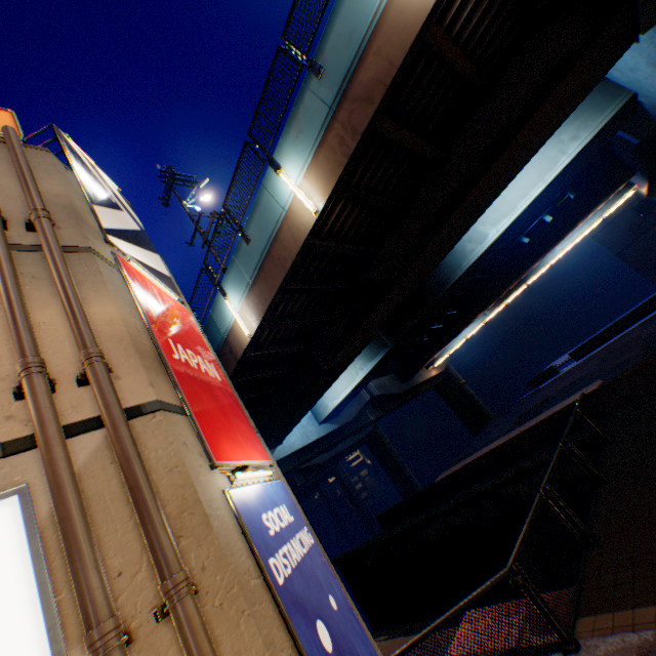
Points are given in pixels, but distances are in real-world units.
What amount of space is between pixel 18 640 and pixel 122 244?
622 centimetres

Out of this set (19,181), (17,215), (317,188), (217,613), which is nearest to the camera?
(217,613)

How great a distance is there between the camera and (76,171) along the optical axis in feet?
23.1

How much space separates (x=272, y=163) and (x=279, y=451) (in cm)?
1636

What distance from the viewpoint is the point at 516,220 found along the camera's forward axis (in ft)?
44.8

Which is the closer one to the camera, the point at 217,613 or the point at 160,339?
the point at 217,613

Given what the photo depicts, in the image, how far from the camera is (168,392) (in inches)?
180

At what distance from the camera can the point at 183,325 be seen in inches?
280

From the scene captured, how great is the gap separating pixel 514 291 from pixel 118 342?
101 ft

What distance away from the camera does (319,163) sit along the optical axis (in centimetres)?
840

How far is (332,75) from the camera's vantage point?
7.72 meters

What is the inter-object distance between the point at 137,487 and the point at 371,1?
9491 mm

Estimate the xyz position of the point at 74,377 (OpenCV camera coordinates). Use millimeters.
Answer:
(-2982, 584, 3855)

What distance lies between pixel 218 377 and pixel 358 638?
16.6 feet

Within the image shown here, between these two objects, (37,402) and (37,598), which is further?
(37,402)

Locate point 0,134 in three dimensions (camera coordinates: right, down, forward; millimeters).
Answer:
(-5807, -3426, 5816)

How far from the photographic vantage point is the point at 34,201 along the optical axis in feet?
16.0

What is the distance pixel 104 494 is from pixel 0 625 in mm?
1056

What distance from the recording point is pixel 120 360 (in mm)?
4273

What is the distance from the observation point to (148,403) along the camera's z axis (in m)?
4.08

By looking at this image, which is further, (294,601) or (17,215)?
(17,215)

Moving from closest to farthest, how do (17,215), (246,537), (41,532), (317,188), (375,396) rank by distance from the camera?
1. (41,532)
2. (246,537)
3. (17,215)
4. (317,188)
5. (375,396)

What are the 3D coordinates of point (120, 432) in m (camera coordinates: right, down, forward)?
(-2.13, 1.07, 3.37)
